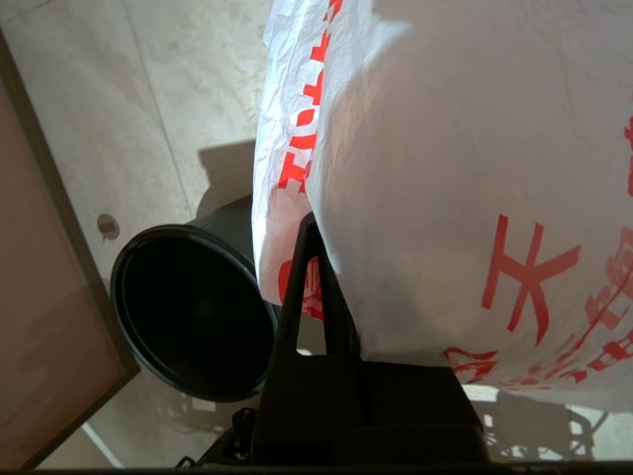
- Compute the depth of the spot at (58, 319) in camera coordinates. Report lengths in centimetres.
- approx. 86.0 centimetres
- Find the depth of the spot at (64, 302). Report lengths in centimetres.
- approx. 87.4 centimetres
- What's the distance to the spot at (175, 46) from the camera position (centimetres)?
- approx. 69.3 centimetres
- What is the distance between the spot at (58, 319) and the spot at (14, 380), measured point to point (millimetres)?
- approx. 137 millimetres
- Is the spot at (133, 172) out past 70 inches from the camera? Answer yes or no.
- no
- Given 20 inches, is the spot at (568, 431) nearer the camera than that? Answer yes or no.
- no
